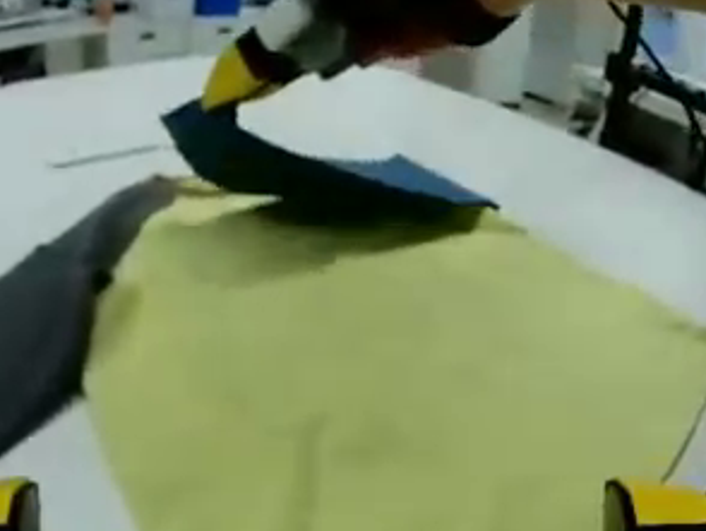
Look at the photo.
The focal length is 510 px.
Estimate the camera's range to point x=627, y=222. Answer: about 47.8 cm
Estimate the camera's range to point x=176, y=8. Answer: about 220.5 cm
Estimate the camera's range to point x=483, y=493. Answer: about 19.7 cm
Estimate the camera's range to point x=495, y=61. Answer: about 394.3 cm
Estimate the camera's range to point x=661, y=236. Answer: about 45.8 cm
